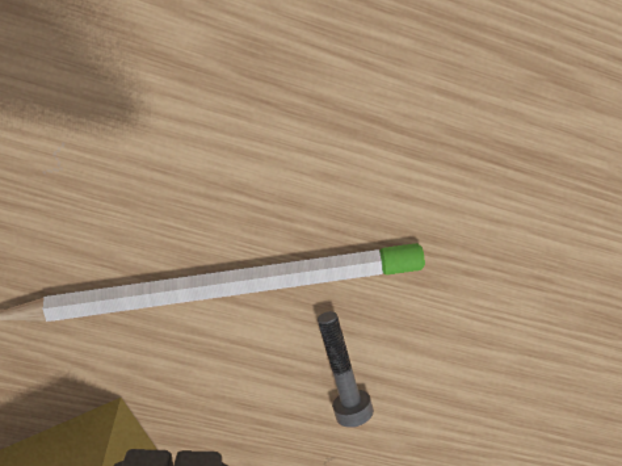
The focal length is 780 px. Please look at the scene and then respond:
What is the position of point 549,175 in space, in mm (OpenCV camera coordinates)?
(64, -16, 209)

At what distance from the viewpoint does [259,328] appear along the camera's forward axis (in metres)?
0.223

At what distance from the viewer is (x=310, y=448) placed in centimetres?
24.1

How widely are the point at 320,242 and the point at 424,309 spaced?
0.037 metres

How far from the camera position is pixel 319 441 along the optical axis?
240 mm

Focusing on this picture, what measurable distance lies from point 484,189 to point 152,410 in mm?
115

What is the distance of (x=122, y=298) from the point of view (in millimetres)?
209

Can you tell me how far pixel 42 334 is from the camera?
0.720 ft

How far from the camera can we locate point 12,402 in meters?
0.228

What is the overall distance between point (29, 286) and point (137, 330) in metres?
0.031

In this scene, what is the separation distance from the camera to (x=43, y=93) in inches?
7.58

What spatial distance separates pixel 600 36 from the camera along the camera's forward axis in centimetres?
19.4

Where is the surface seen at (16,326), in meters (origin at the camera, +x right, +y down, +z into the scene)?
(-0.080, 0.025, 0.218)
